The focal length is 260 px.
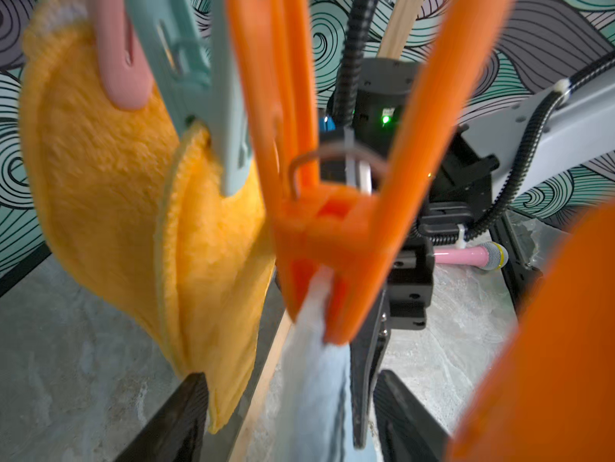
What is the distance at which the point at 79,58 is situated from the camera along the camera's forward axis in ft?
0.263

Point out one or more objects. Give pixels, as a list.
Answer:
- clip (329, 239)

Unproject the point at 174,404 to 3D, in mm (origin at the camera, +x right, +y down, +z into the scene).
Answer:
(-39, 48, 72)

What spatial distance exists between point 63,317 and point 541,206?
3.303 feet

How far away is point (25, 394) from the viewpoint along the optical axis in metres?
0.233

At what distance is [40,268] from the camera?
0.306m

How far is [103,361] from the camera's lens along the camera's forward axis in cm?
26.8

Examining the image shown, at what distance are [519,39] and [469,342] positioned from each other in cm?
53.5

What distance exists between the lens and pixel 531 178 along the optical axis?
23.1 cm

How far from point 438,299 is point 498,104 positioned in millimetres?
439

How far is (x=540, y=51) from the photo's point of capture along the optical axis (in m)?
0.531

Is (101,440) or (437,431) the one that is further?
(101,440)

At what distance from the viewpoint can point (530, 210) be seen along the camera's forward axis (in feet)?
2.409

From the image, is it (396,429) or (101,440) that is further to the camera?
(101,440)

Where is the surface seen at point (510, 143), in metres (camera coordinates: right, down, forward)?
(0.160, -0.066, 0.220)

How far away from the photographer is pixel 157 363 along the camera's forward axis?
0.923ft

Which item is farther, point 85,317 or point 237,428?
point 85,317

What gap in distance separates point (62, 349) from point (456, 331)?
1.738ft
